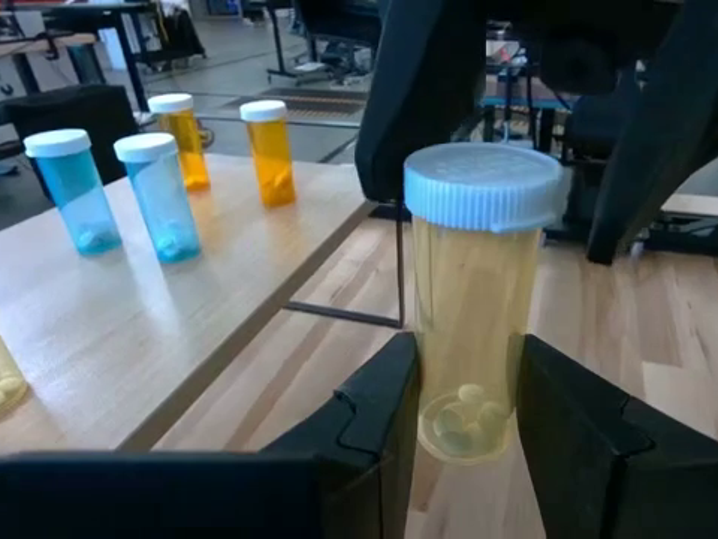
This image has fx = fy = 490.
### From the image, estimate how long the small bottle seen at (145, 150) really is.
a. 65mm
b. 32mm
a. 65mm

### Which of the yellow bottle seen at (172, 105) and the small bottle seen at (145, 150) is at the greater distance from the camera?
a. the yellow bottle
b. the small bottle
a. the yellow bottle

### Does the width of the small bottle seen at (145, 150) exceed 9mm?
a. Yes
b. No
a. Yes

### How far does the camera sit from the white cap seen at (480, 186)?
a. 78mm
b. 507mm
c. 271mm
d. 145mm
a. 78mm

